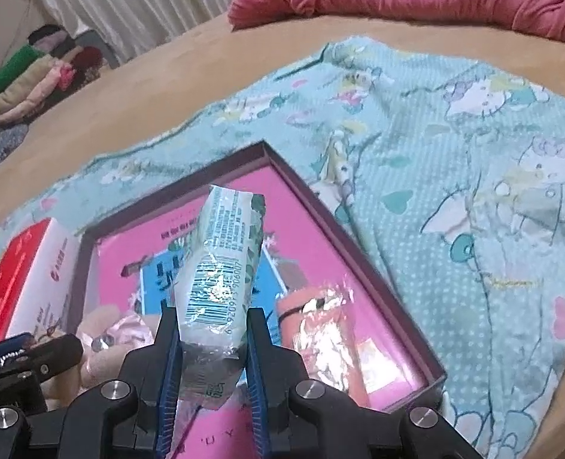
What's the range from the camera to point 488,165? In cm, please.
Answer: 27.3 cm
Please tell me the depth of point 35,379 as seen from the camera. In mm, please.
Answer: 116 mm
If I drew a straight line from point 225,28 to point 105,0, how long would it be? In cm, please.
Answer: 169.8 cm
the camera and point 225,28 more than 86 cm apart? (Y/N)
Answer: Y
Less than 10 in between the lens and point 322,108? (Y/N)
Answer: N
